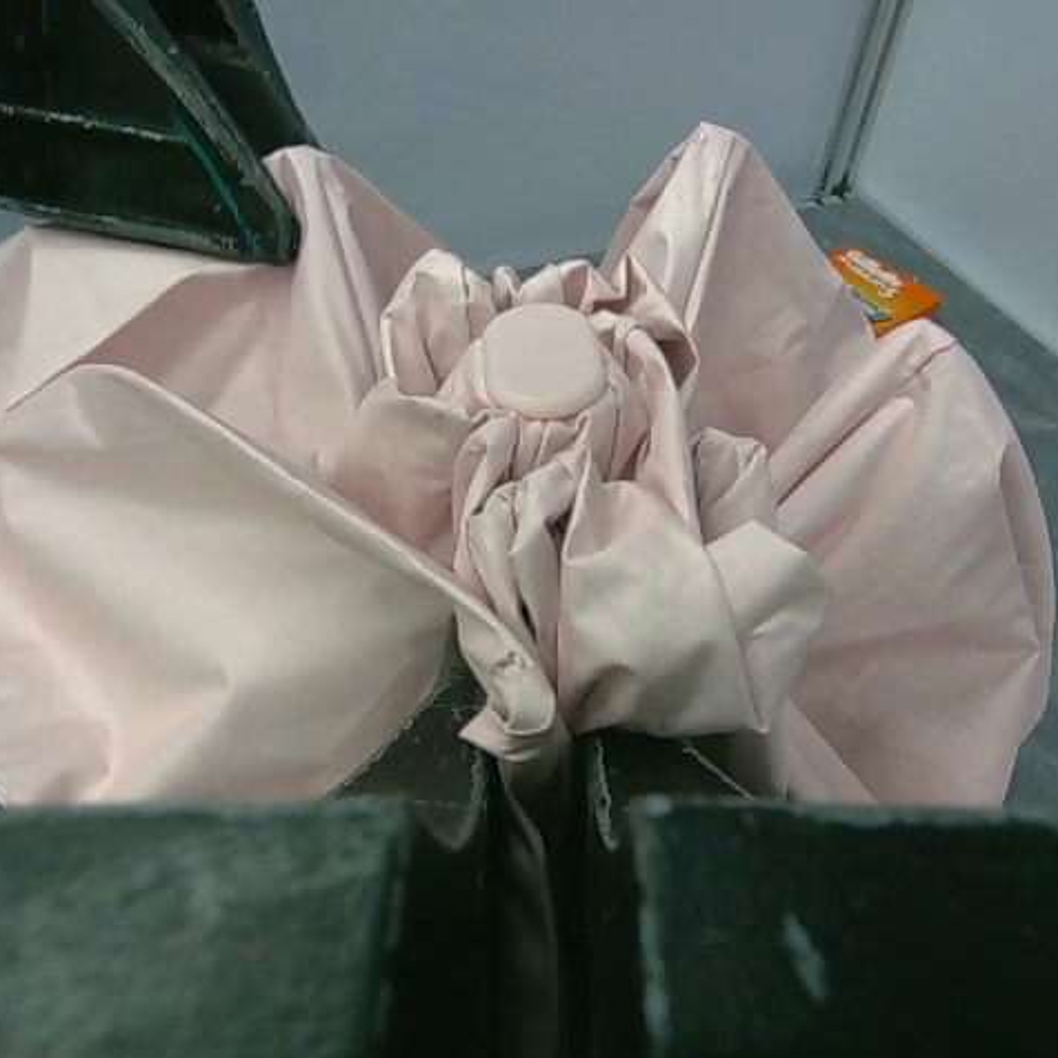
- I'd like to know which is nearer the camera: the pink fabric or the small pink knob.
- The small pink knob
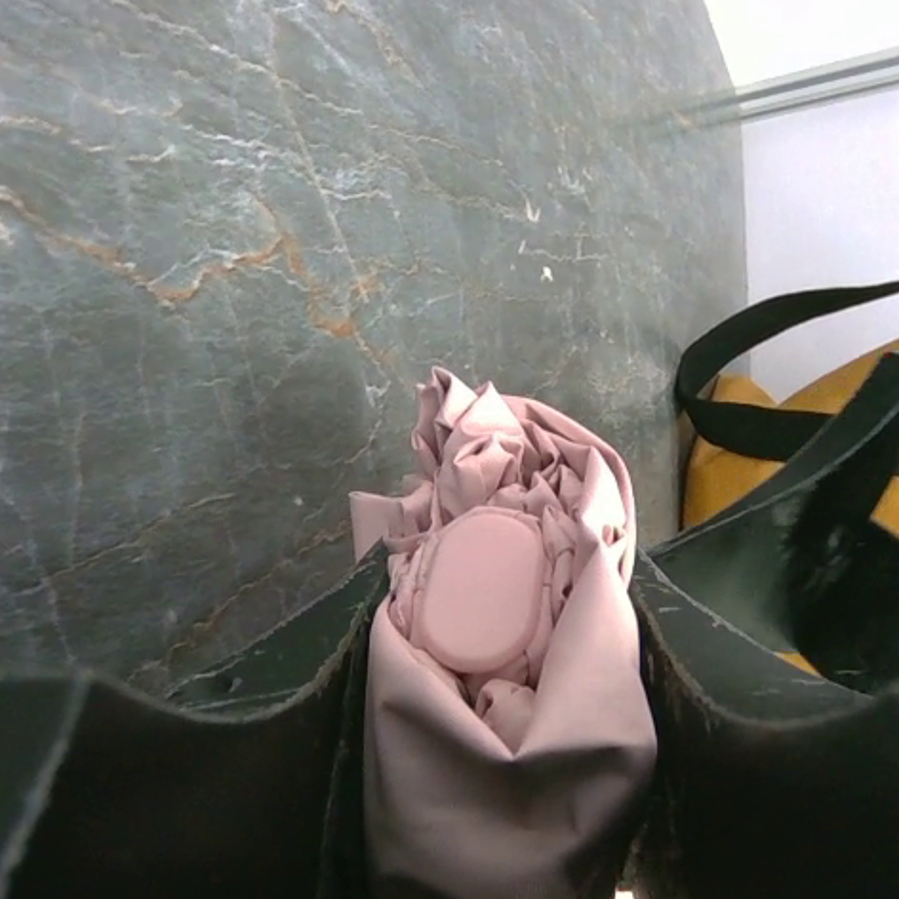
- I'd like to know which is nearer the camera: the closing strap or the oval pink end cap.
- The oval pink end cap
